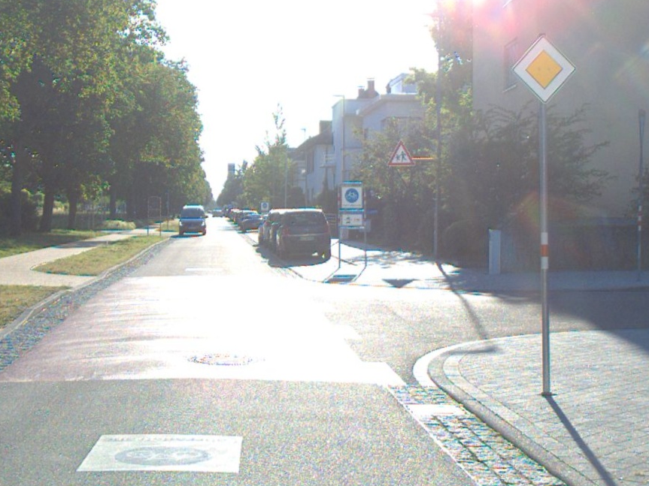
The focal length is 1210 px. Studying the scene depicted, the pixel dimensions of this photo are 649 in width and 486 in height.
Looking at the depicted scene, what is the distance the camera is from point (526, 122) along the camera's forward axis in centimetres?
3502

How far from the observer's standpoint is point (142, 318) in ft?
57.2

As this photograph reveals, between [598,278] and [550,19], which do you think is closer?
[598,278]

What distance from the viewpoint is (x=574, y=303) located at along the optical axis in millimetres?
20231

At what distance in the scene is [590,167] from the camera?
36.5m

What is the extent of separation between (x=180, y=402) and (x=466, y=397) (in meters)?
2.56

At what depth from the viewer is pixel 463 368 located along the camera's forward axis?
12.7 metres

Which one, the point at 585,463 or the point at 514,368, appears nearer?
the point at 585,463

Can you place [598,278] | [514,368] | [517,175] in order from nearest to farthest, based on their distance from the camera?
[514,368]
[598,278]
[517,175]

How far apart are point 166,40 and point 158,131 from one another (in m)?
5.11

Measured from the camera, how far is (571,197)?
36.5 metres

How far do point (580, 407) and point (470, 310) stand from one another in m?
9.18

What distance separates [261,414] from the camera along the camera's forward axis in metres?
9.69

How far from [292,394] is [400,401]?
37.4 inches

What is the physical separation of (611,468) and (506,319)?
10339 millimetres

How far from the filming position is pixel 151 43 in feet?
223

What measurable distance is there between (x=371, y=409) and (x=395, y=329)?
6.48m

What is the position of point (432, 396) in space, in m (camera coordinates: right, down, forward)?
(0.96, 1.32, 11.00)

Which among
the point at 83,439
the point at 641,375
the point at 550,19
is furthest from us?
the point at 550,19

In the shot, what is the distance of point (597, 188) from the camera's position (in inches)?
1435

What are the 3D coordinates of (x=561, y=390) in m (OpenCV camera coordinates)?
(2.10, 1.25, 10.94)

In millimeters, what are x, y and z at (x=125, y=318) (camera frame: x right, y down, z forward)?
(-2874, 1041, 17480)

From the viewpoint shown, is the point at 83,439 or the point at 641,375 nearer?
the point at 83,439
